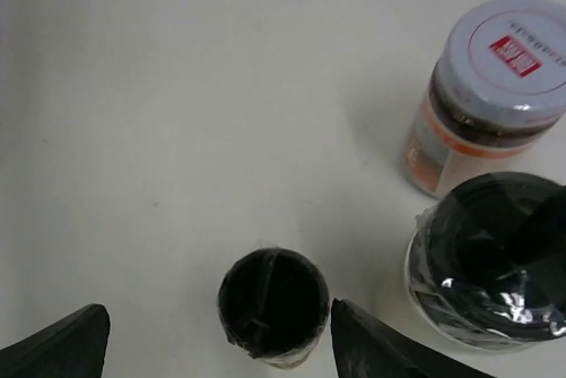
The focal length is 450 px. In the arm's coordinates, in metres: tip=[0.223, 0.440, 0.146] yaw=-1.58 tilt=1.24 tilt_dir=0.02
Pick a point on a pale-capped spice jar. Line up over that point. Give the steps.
Pale-capped spice jar: pixel (515, 65)
Spot straight below the gripper: (223, 318)
Offset right in the picture ≈ 0.124 m
Offset up in the picture ≈ 0.103 m
Picture right, in the arm's axes = (cos(yaw), sin(yaw)) = (cos(-1.58), sin(-1.58)) = (-0.009, -1.000)
Picture up, in the arm's axes = (-sin(yaw), cos(yaw)) = (1.000, -0.009)
Move = offset right × picture right + offset up × picture up = 0.124 × (-0.009, -1.000) + 0.103 × (1.000, -0.009) = (0.102, -0.125) m
Target = tip + move = (0.223, 0.440) + (0.102, -0.125) = (0.325, 0.315) m
Distance to move = √(0.102² + (-0.125)²) = 0.161 m
Lined up already (within 0.02 m)? 0.161 ≥ 0.02, so no
